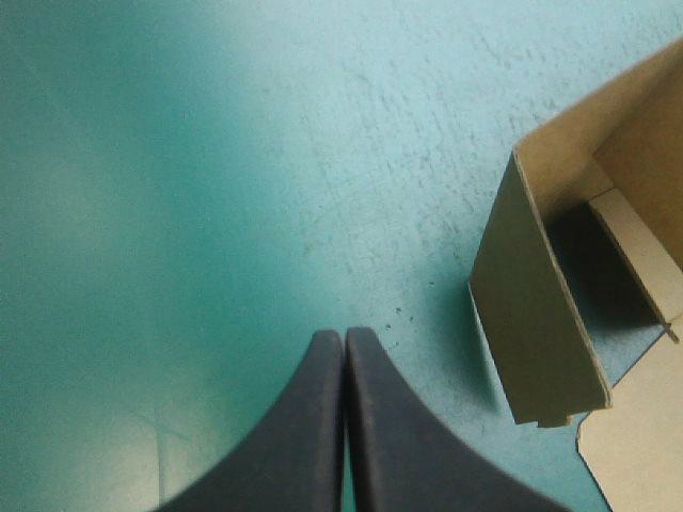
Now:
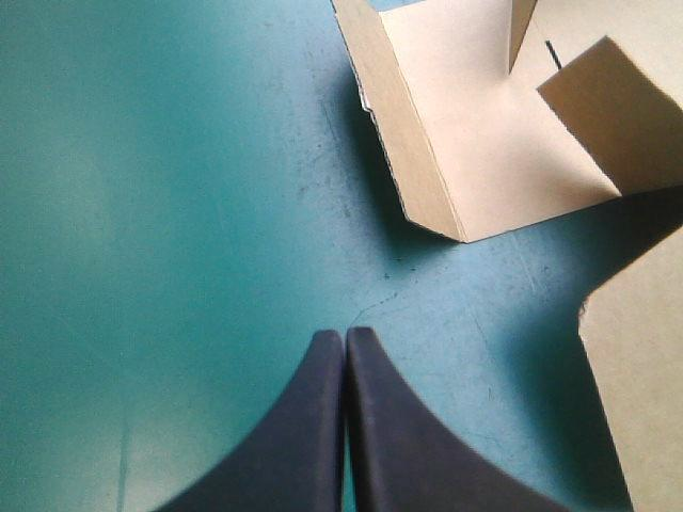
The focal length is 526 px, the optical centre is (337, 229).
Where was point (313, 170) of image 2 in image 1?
[316, 229]
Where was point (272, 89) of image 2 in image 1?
[273, 152]
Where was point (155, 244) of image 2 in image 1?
[175, 308]
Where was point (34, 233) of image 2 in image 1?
[62, 302]
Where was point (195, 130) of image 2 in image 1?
[204, 196]
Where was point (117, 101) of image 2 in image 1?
[128, 171]
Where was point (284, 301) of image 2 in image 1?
[297, 355]
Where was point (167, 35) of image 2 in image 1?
[169, 103]
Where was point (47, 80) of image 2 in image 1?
[58, 152]
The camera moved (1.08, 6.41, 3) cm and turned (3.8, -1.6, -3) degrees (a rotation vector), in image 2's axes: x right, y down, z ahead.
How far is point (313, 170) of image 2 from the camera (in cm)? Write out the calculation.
Same point in image 1: (316, 229)
Lens distortion: small
Without the rotation = (316, 229) rotated by (-3.8, 1.6, 3) degrees = (330, 263)
Disparity in y = 263 − 170 = 93 px
Pixels from centre = 263 − 229 = 34 px
Depth = (focal length × move down − pixels from centre × move ahead) / disparity = (526 × 6.41 − 34 × 3) / 93 = (3371.66 − 102) / 93 = 3269.66 / 93 = 35.2 cm
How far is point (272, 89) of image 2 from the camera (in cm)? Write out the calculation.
Same point in image 1: (273, 152)
Lens distortion: small
Without the rotation = (273, 152) rotated by (-3.8, 1.6, 3) degrees = (291, 185)
Disparity in y = 185 − 89 = 96 px
Pixels from centre = 185 − 229 = -44 px
Depth = (focal length × move down − pixels from centre × move ahead) / disparity = (526 × 6.41 − (-44) × 3) / 96 = (3371.66 − (-132)) / 96 = 3503.66 / 96 = 36.5 cm
